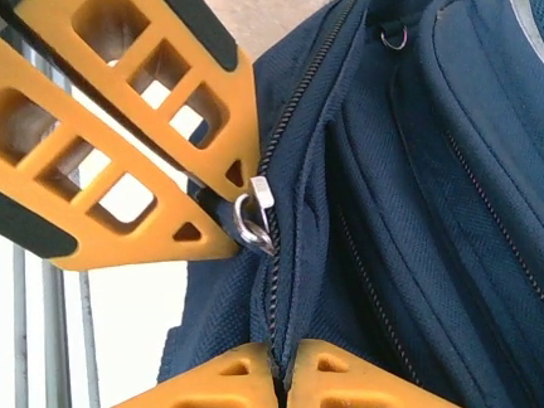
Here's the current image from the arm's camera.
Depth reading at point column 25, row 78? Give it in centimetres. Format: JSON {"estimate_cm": 8.2}
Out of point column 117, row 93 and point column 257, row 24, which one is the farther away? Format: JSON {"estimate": "point column 257, row 24"}
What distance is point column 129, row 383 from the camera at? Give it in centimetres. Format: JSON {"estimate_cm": 26.1}
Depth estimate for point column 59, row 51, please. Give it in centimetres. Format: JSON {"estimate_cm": 8.3}
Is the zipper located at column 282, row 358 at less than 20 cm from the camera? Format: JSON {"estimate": true}
